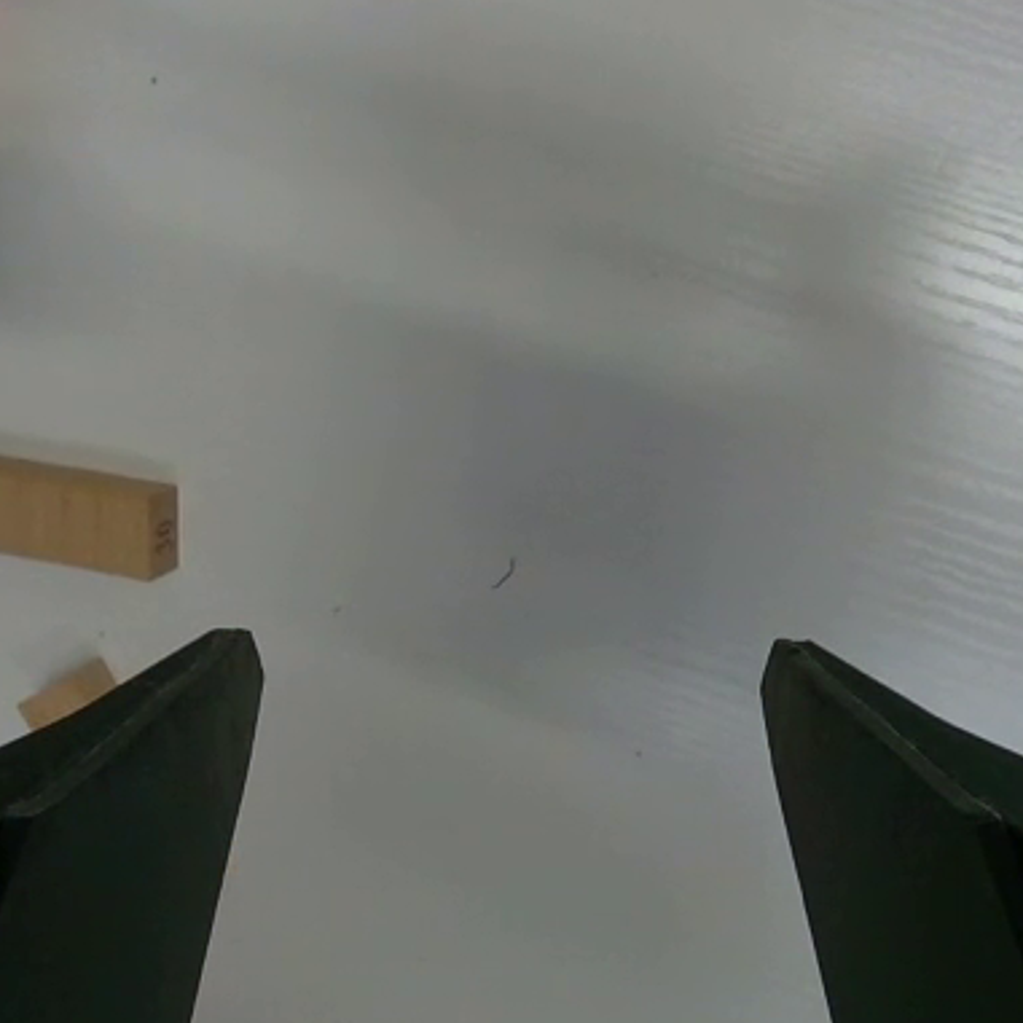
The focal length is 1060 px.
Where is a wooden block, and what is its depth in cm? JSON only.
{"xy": [76, 516], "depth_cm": 29.0}
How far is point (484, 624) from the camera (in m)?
0.276
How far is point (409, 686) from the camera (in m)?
0.287
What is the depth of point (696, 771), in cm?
26.9
